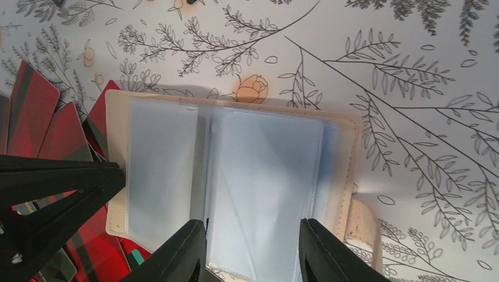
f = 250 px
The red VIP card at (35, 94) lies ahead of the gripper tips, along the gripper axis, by 4.9 in.
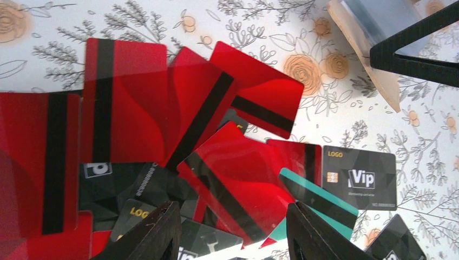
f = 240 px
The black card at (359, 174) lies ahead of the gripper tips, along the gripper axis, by 4.1 in.
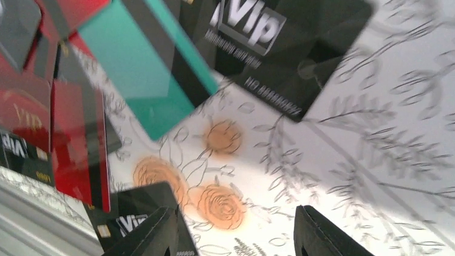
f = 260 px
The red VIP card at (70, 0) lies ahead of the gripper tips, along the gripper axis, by 3.3 in.
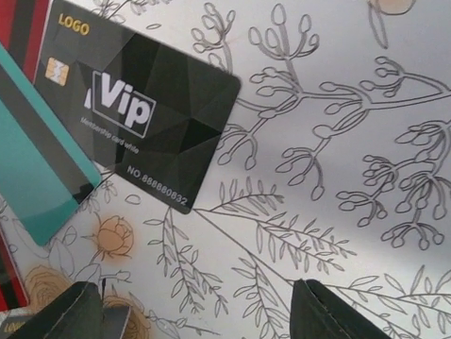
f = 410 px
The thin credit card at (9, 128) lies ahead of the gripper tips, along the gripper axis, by 3.8 in.
